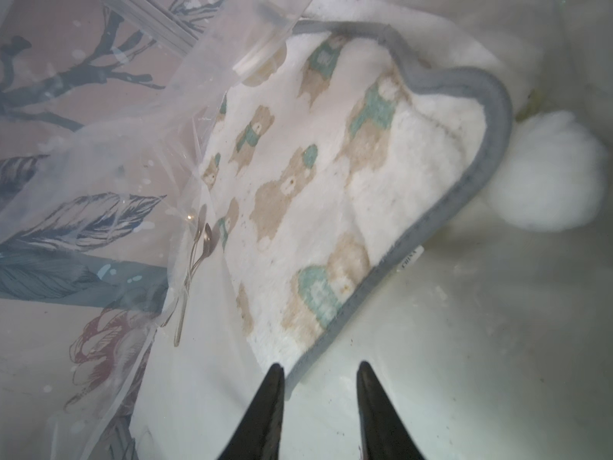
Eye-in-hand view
Q1. Find the distance between the small white label at pixel (409, 257) and the camera.
A1. 5.6 inches

Q2. Compared with the blanket at pixel (324, 179), is the fluffy white pompom at pixel (543, 171) closer to the camera? Reply YES or NO.
A2. YES

Q3. Which sits further from the lens, the point at (12, 90) or the point at (307, 96)?
A3. the point at (12, 90)

Q4. What is the distance between the camera and the point at (385, 265)?
A4. 5.8 inches

